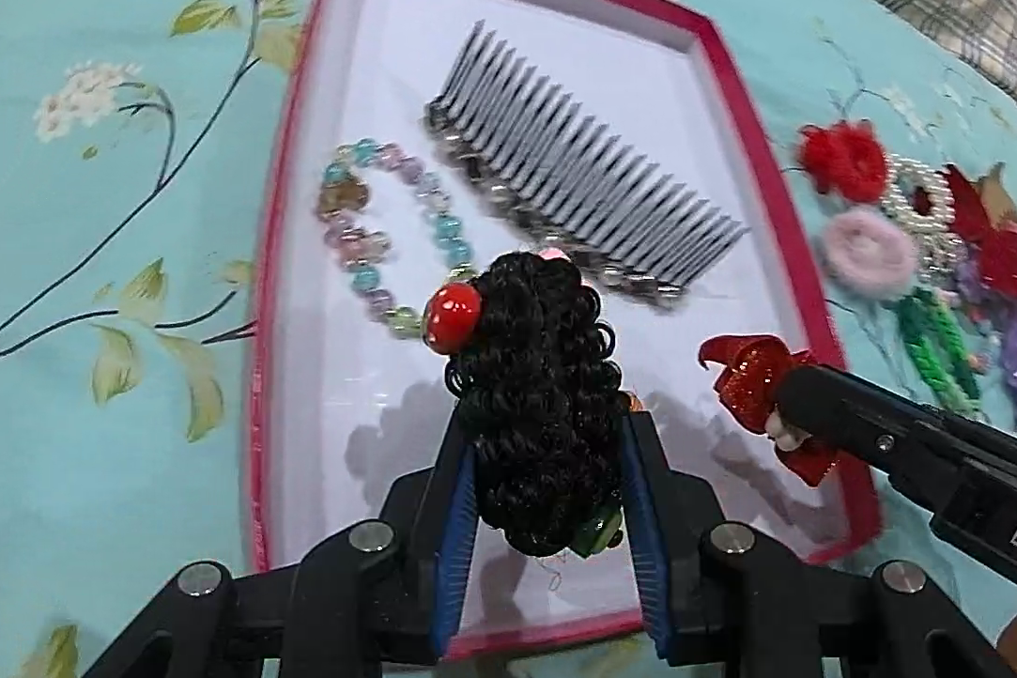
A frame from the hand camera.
### If this photo were mirrored horizontally, would the red sequin bow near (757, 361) appear to the right or left of the black comb?
A: left B: right
A: left

### Zoomed in at the top of this image and scrolling down, which of the black comb or the red sequin bow comes into view first?
A: the red sequin bow B: the black comb
B: the black comb

### If the red sequin bow is towed to the right on screen, is it being pulled toward the black comb?
A: yes B: no
B: no

### Going by the picture, should the red-rimmed white tray near (350, 408) be shifted left or right to make it less off-centre?
A: left B: right
B: right

### Which direction, left or right, would a camera pan that heads toward the red-rimmed white tray near (350, 408)?
A: right B: left
B: left

